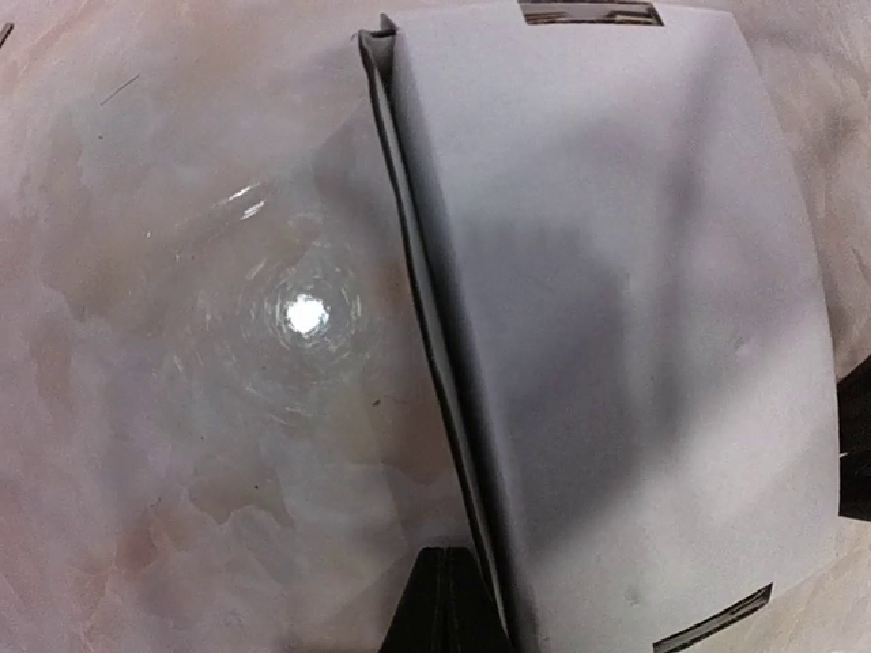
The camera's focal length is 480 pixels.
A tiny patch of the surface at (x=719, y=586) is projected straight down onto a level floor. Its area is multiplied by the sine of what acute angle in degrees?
90 deg
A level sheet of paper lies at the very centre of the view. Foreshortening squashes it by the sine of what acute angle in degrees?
86 deg
